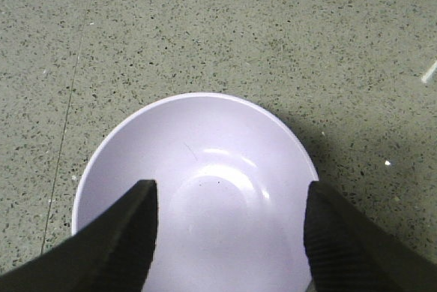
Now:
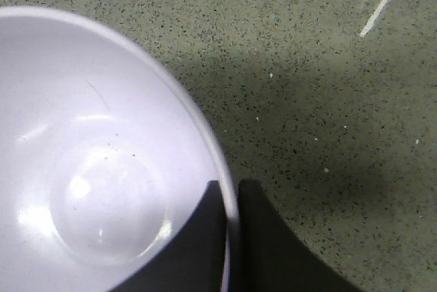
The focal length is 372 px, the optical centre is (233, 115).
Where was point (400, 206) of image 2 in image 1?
out of view
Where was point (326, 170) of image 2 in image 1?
[397, 199]
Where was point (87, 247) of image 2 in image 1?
hidden
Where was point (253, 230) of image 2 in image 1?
on the gripper
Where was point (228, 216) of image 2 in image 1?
on the gripper
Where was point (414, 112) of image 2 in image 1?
out of view
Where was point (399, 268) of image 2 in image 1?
out of view
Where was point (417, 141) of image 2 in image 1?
out of view
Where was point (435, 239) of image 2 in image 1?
out of view
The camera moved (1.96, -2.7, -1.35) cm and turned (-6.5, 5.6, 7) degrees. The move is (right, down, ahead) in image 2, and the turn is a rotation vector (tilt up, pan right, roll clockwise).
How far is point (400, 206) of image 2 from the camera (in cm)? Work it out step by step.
Same point in image 1: out of view, so can't triangulate
Depth by eye: about 27.3 cm
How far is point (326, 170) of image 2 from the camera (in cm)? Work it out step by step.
Same point in image 1: (397, 199)
Lens distortion: small
With the camera's turn undone = (397, 199) rotated by (6.5, -5.6, -7) degrees = (359, 136)
Disparity in y = 136 - 170 = -34 px
Pixels from centre = 136 - 115 = 21 px
Depth = (focal length * move down - pixels from centre * move ahead) / disparity = (372 * (-2.7) - 21 * (-1.35)) / (-34) = (-1004.4 - (-28.35)) / (-34) = -976.05 / (-34) = 28.7 cm
